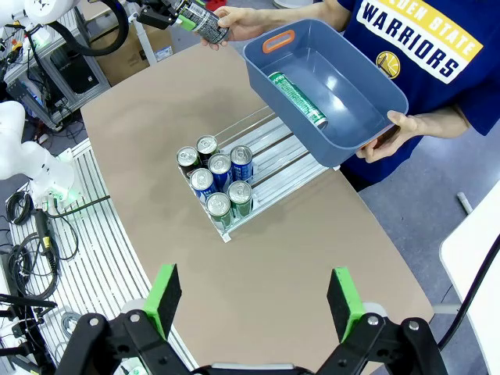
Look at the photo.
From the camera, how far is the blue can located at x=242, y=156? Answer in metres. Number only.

0.628

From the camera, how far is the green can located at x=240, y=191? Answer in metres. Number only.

0.598

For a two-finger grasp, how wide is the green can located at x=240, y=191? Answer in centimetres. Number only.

4.5

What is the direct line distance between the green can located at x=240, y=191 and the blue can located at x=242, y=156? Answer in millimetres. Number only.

83

